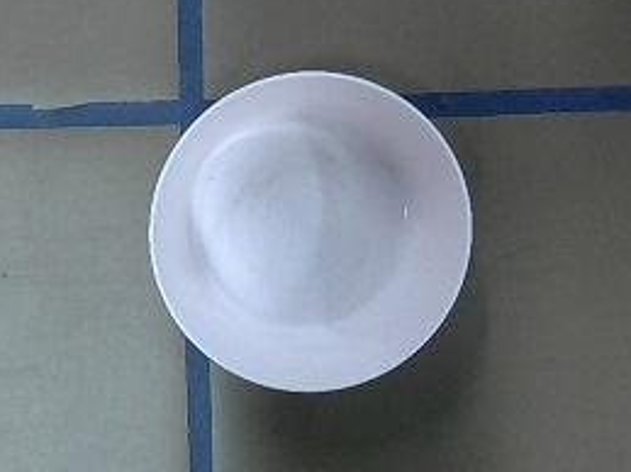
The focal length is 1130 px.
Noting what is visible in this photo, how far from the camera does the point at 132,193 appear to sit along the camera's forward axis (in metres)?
0.455

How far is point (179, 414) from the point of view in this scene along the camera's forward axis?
46.6cm

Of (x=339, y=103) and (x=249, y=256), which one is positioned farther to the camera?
(x=249, y=256)

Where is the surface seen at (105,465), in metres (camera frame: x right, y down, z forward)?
(-0.088, 0.097, 0.466)

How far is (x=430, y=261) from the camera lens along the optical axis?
440 mm

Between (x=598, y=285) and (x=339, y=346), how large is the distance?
11.3cm

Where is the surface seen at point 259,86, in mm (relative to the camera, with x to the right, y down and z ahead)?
(-21, -55, 414)

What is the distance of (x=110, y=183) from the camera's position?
17.85 inches

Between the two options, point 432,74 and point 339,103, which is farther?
point 432,74

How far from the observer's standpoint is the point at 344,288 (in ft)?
1.513

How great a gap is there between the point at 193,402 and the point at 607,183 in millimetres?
192

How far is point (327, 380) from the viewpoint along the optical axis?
424 millimetres

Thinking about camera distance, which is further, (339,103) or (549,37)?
(549,37)

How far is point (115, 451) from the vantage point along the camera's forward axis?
46.6cm

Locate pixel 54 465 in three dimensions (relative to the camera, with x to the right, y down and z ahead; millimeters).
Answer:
(-109, 97, 464)

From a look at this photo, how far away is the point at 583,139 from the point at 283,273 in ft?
0.434

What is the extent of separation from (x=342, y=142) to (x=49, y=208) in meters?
0.121

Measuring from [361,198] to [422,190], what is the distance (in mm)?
29

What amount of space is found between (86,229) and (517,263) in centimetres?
17.7

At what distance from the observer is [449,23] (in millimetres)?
458

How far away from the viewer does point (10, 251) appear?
0.453 m
